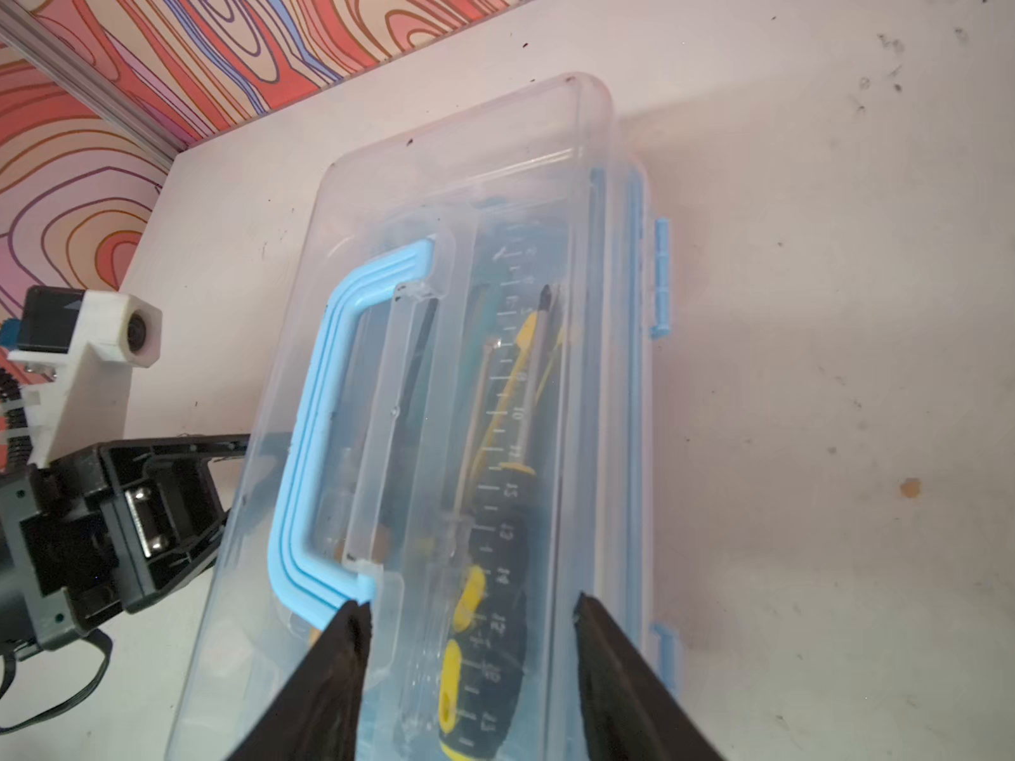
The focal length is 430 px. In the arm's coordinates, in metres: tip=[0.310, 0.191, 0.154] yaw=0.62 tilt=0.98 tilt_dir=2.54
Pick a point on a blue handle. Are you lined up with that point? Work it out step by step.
Blue handle: at (314, 585)
Where the gripper would land, going straight down: (589, 600)
Error right in the image ≈ -0.069 m
Error up in the image ≈ 0.007 m
Image right, in the arm's axes = (cos(yaw), sin(yaw)) = (cos(0.62), sin(0.62)) = (0.814, 0.581)
Image up, in the arm's axes = (-sin(yaw), cos(yaw)) = (-0.581, 0.814)
Move = error right × image right + error up × image up = -0.069 × (0.814, 0.581) + 0.007 × (-0.581, 0.814) = (-0.060, -0.034) m
New position = tip + move = (0.310, 0.191) + (-0.060, -0.034) = (0.250, 0.157) m
Distance to move = √((-0.060)² + (-0.034)²) = 0.069 m
Lined up (within 0.02 m)? 0.069 ≥ 0.02, so no
